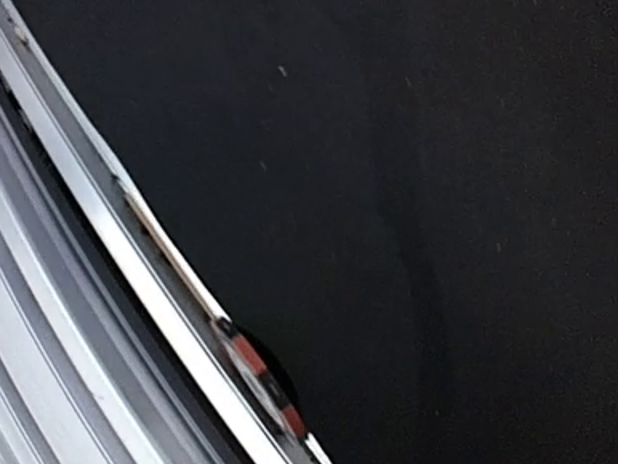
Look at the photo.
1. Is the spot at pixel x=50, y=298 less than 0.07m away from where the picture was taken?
No.
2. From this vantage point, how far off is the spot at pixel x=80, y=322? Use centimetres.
14.5cm.
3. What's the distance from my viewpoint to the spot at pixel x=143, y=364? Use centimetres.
14.3cm.
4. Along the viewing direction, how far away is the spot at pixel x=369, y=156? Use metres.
0.114m.
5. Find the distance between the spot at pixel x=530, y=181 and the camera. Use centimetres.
10.2cm.
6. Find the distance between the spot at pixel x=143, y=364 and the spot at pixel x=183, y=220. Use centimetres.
4.5cm.
